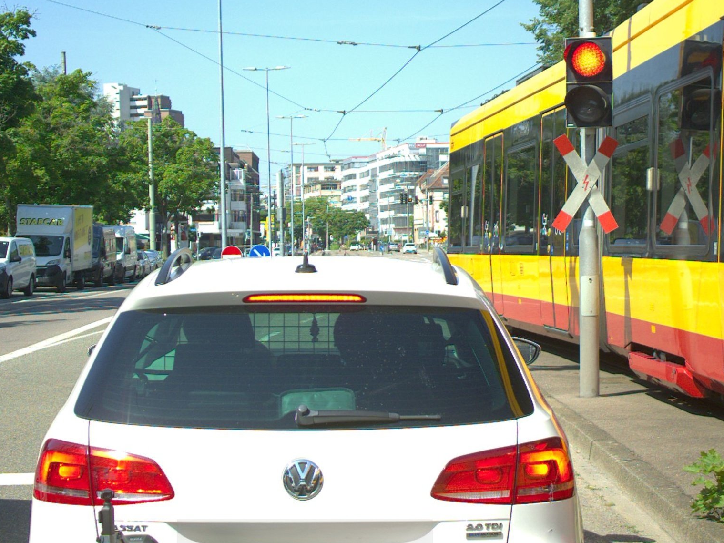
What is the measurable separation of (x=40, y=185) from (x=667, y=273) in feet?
209

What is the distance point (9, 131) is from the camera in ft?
179

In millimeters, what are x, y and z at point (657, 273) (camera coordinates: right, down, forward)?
(2370, 20, 13091)

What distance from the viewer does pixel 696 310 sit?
11861mm

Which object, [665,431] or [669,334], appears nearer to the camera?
[665,431]

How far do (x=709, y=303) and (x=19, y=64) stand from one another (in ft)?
156

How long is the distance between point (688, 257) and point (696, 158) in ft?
2.76

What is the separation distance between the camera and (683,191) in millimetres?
13341

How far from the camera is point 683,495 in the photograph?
8.64 m

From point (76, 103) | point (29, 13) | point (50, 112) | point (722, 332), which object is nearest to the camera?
point (722, 332)

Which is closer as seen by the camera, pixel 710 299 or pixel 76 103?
pixel 710 299

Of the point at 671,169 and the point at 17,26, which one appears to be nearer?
the point at 671,169

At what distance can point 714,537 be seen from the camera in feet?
25.0

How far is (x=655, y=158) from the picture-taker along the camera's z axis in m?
13.6

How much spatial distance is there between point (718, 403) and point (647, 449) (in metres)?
3.20

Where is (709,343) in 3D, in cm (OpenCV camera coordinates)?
(244, 50, 1148)

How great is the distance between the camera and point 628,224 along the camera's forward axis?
529 inches

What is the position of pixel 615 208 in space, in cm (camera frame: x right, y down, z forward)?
(210, -52, 1355)

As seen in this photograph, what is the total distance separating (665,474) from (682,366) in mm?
3166

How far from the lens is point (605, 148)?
44.6 ft

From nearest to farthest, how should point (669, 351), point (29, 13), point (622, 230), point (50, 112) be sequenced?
point (669, 351), point (622, 230), point (29, 13), point (50, 112)

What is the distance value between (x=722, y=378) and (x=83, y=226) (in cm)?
4954

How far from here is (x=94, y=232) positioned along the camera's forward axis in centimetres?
6082
